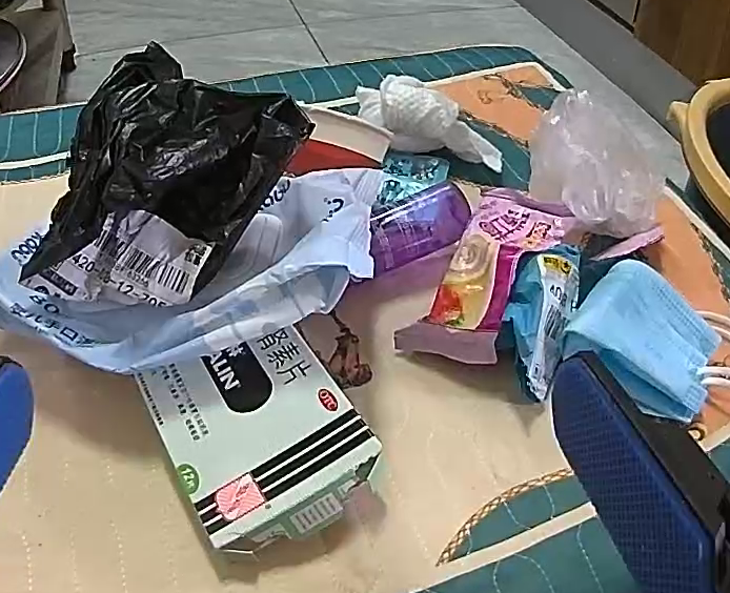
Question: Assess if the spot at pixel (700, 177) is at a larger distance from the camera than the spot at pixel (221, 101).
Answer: Yes.

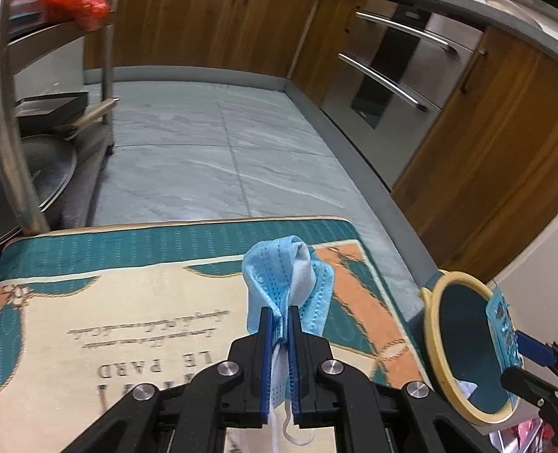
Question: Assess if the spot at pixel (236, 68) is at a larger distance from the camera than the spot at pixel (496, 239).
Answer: Yes.

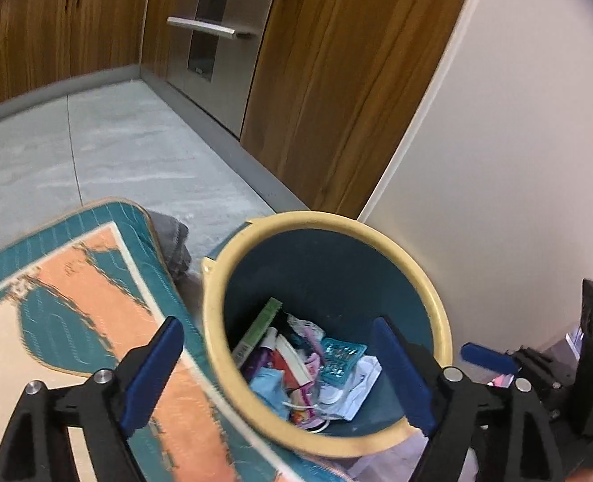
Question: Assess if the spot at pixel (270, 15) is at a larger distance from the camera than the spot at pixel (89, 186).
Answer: No.

